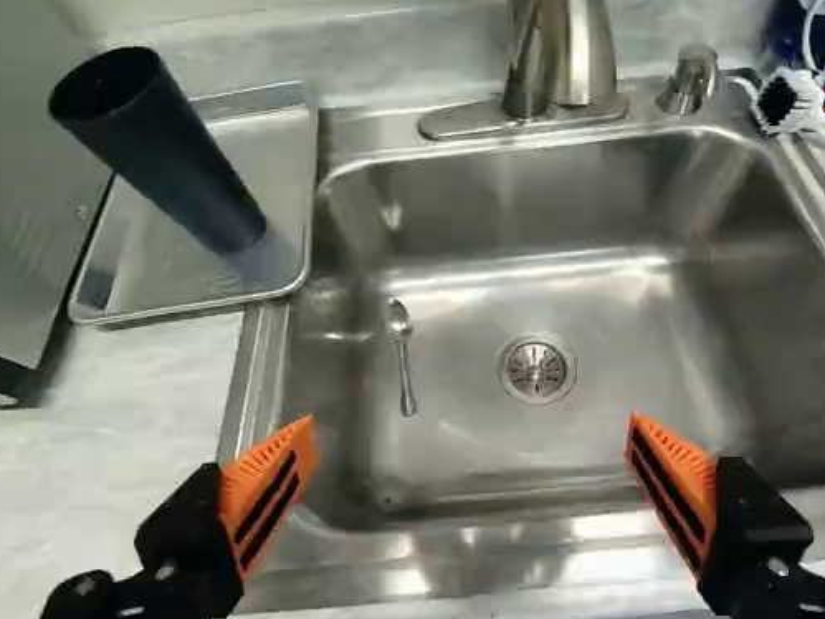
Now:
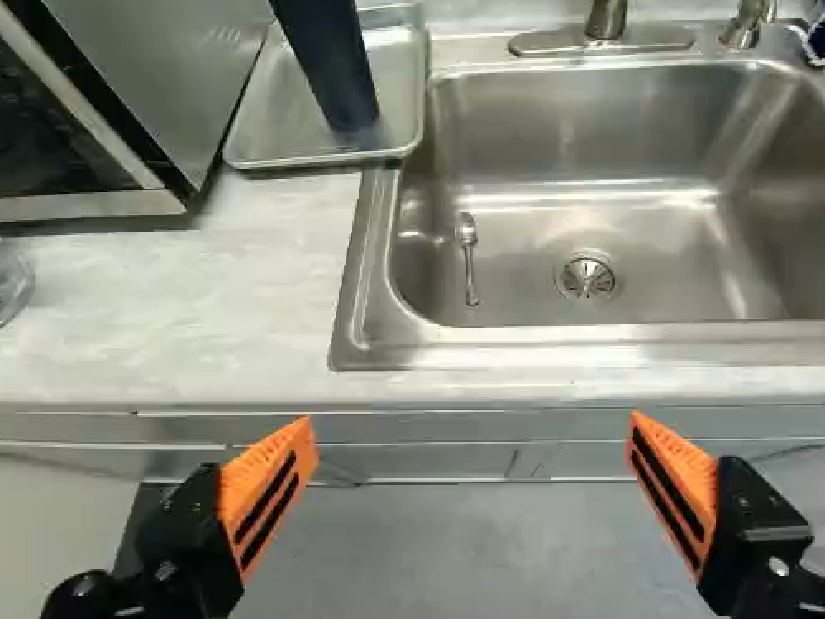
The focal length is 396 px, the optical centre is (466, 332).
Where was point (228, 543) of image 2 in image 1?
on the gripper
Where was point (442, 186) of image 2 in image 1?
[361, 276]
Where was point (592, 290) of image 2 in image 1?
[542, 380]
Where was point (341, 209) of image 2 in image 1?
[216, 367]
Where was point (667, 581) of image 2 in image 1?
out of view
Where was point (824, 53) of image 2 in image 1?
[776, 121]
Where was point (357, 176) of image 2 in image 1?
[238, 317]
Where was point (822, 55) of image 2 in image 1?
[774, 122]
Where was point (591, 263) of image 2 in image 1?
[539, 348]
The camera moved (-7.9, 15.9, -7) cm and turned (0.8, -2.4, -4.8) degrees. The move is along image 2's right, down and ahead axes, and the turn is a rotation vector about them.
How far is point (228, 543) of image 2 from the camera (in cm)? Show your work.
In image 1: it moves with the camera, so can't triangulate
Depth ≈ 11.8 cm
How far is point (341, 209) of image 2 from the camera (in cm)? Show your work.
In image 1: (216, 367)
Lens distortion: small
Without the rotation = (216, 367) rotated by (-0.8, 2.4, 4.8) degrees = (236, 352)
Disparity in y = 352 − 209 = 143 px
Pixels from centre = 352 − 332 = 20 px
Depth = (focal length × move down − pixels from centre × move ahead) / disparity = (396 × 15.9 − 20 × (-7)) / 143 = (6296.4 − (-140)) / 143 = 6436.4 / 143 = 45.0 cm
